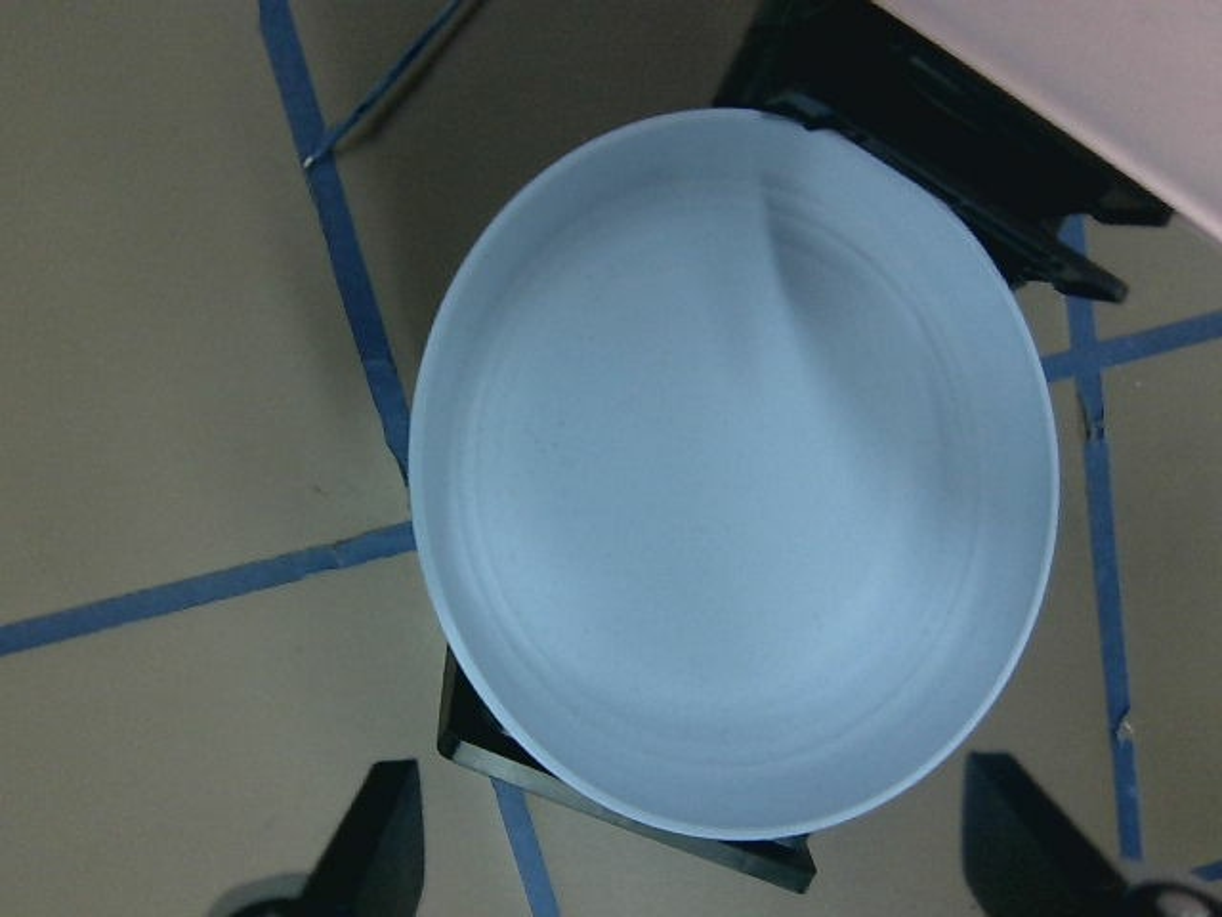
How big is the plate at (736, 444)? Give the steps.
True size ≈ 19.3 cm
Edge pixels: (734, 111), (734, 837)
Apparent size = 837 - 111 = 726 px
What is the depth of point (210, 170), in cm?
26.6
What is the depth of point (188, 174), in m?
0.27
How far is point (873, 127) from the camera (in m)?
0.23
